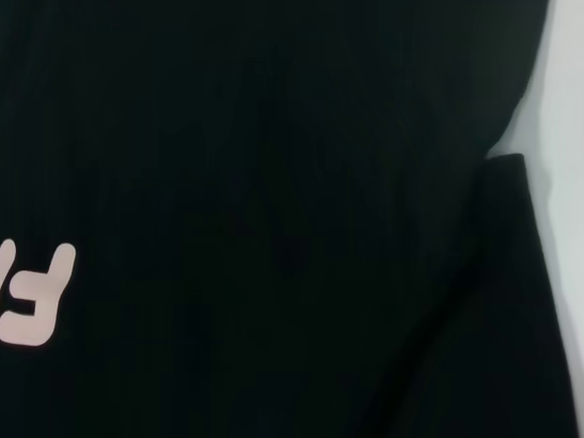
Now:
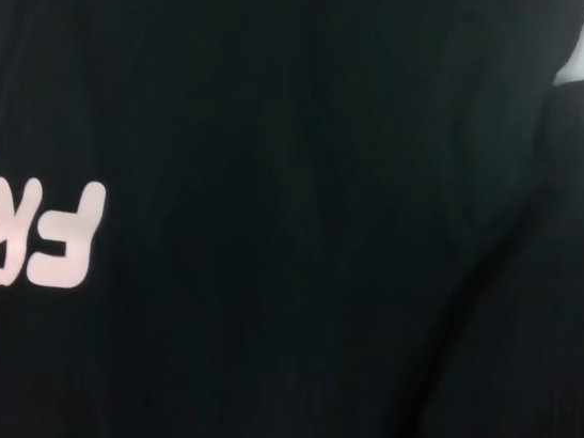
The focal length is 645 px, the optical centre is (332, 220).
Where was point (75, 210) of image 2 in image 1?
[46, 271]
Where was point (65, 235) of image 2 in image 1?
[35, 294]
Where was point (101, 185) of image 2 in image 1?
[72, 246]
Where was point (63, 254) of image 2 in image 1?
[32, 313]
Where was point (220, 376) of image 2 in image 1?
[174, 434]
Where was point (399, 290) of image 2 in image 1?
[345, 350]
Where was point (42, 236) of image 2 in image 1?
[13, 295]
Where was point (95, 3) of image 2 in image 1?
[75, 75]
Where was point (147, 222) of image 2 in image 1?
[113, 283]
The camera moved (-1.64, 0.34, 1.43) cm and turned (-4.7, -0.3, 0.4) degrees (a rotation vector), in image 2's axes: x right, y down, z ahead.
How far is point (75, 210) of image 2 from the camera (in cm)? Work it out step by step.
Match in image 1: (46, 271)
Lens distortion: small
With the camera's turn undone = (46, 271) rotated by (4.7, 0.3, -0.4) degrees = (51, 220)
Parallax in x = 51 - 75 = -24 px
Pixels from centre = 51 - 332 = -281 px
Depth = (focal length * move right - pixels from centre * move ahead) / parallax = (645 * (-1.64) - (-281) * 1.43) / (-24) = (-1057.8 - (-401.83)) / (-24) = -655.97 / (-24) = 27.3 cm
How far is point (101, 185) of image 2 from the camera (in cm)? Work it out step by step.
Match in image 1: (72, 246)
Lens distortion: small
With the camera's turn undone = (72, 246) rotated by (4.7, 0.3, -0.4) degrees = (76, 195)
Parallax in x = 76 - 101 = -25 px
Pixels from centre = 76 - 332 = -256 px
Depth = (focal length * move right - pixels from centre * move ahead) / parallax = (645 * (-1.64) - (-256) * 1.43) / (-25) = (-1057.8 - (-366.08)) / (-25) = -691.72 / (-25) = 27.7 cm
